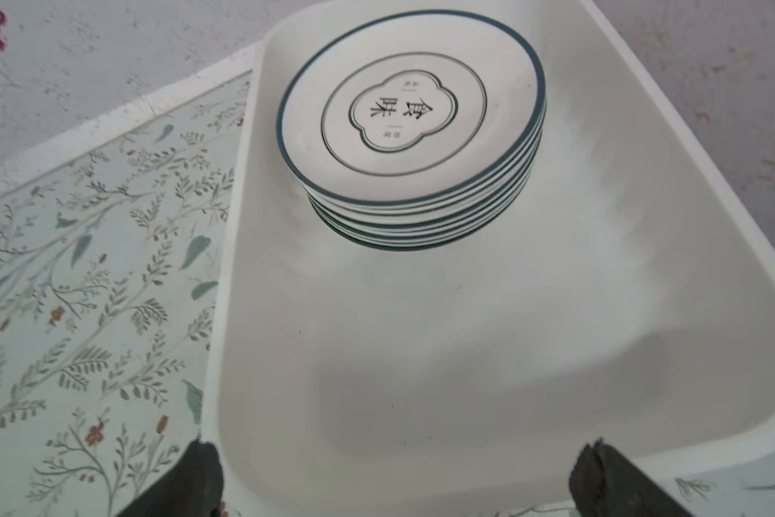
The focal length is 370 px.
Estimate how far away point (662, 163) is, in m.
0.203
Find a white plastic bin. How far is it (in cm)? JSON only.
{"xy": [512, 361], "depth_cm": 22.1}
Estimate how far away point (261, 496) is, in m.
0.143
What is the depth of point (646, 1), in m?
0.243
